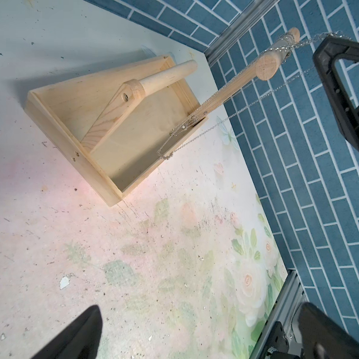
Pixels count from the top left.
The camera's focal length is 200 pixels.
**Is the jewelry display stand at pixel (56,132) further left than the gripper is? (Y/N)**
Y.

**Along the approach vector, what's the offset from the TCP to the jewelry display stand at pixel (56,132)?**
18.7 centimeters along the approach axis.

